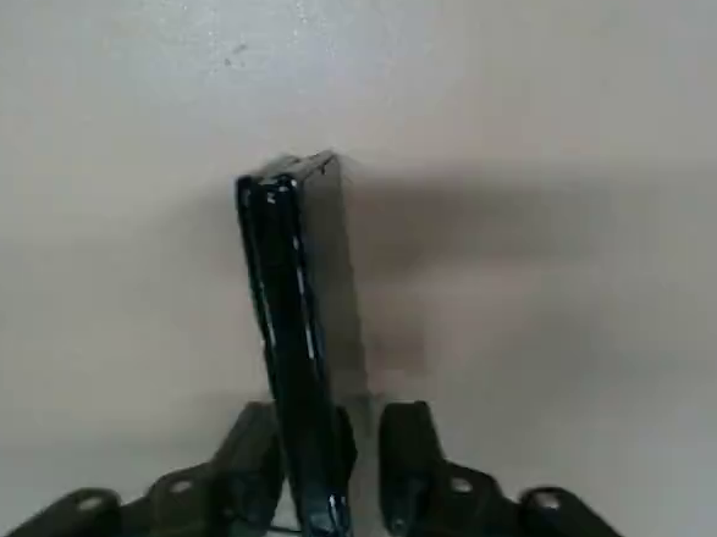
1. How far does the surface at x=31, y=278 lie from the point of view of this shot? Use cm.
Around 16.8 centimetres
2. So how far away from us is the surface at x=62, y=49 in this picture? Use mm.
Around 144 millimetres
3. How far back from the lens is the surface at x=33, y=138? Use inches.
Around 6.0 inches
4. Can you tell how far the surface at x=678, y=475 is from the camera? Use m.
Around 0.185 metres
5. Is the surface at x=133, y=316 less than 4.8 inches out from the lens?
No
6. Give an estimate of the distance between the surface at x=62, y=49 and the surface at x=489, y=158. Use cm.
Around 13.4 centimetres
